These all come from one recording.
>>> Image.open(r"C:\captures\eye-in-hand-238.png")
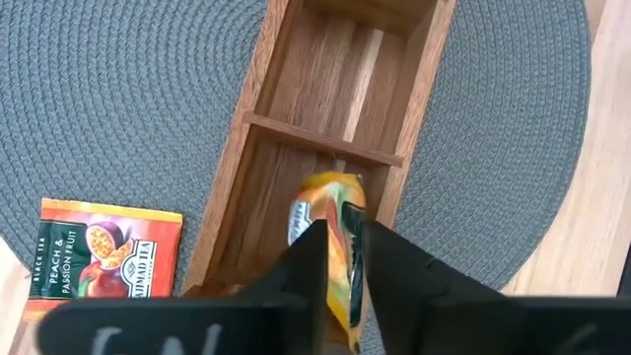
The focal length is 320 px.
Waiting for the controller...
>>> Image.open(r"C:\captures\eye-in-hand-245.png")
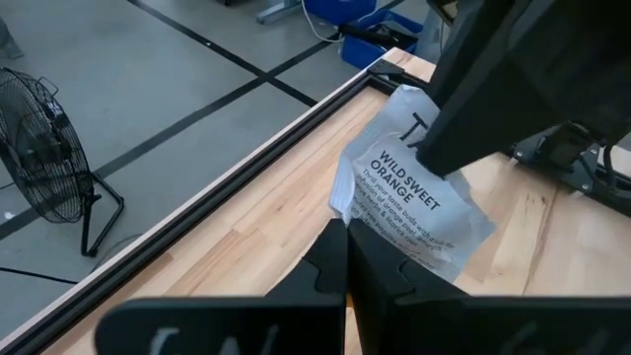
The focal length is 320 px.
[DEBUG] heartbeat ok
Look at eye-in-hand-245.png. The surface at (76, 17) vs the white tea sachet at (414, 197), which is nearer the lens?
the white tea sachet at (414, 197)

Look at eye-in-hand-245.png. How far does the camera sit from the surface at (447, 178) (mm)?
106mm

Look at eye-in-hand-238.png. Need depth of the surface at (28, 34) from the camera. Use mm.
179mm

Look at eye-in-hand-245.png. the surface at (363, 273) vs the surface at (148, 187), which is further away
the surface at (148, 187)

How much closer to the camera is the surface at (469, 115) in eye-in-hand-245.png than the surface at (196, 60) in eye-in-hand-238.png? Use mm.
91mm

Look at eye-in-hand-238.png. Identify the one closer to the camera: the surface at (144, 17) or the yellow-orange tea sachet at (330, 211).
the yellow-orange tea sachet at (330, 211)

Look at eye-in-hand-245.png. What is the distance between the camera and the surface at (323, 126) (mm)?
571mm

